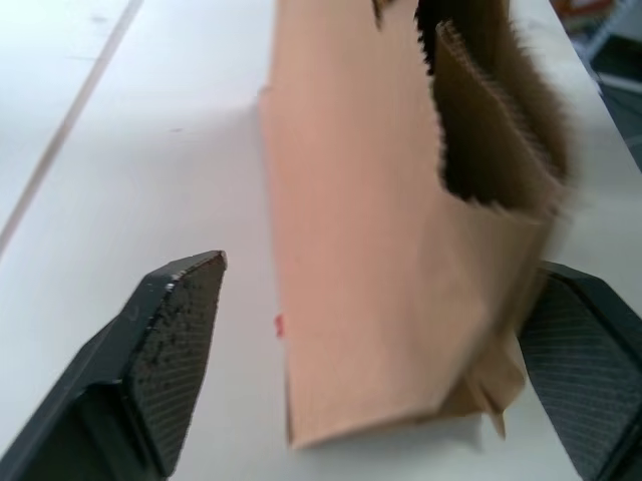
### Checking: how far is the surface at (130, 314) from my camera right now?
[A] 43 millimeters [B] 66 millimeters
B

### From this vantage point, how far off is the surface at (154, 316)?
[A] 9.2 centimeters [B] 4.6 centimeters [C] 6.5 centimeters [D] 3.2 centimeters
C

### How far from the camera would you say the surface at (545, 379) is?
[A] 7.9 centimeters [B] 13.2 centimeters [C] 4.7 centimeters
A

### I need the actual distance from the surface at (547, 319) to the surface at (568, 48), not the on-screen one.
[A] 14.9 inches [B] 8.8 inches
A

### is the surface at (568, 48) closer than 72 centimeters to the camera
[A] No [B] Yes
B

